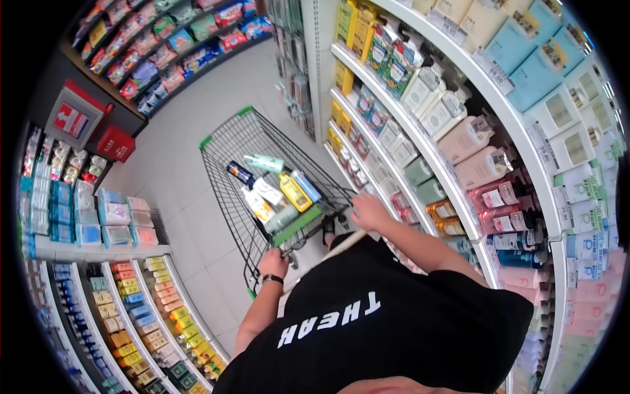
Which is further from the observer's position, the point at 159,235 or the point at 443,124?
the point at 159,235

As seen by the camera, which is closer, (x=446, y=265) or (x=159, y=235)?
(x=446, y=265)

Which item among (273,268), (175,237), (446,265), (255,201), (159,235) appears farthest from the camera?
(175,237)

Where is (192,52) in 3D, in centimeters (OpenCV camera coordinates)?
(-160.6, -181.2, 152.7)

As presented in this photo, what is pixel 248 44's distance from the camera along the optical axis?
1.77 m

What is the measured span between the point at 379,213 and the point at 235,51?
101.35 inches

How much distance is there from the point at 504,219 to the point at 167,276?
2203 mm

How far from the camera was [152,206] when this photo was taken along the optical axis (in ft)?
5.40

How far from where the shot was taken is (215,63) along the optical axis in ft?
5.71

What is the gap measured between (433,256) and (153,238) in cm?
199.6

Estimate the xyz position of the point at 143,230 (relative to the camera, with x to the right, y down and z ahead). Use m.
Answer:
(-1.586, 0.250, 1.202)

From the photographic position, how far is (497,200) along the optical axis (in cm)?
38.1

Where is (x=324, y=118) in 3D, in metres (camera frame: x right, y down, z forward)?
(-0.002, -0.528, 1.213)

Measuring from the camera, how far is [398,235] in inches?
21.13

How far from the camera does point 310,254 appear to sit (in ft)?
4.78

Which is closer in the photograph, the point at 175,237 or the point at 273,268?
the point at 273,268

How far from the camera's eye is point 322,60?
717mm

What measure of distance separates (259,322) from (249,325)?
2.8cm

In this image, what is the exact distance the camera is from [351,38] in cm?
52.2

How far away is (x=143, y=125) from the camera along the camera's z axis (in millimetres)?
1646

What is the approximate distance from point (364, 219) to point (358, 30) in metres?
0.62

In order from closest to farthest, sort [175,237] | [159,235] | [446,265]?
[446,265]
[159,235]
[175,237]

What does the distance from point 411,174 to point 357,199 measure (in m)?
0.29
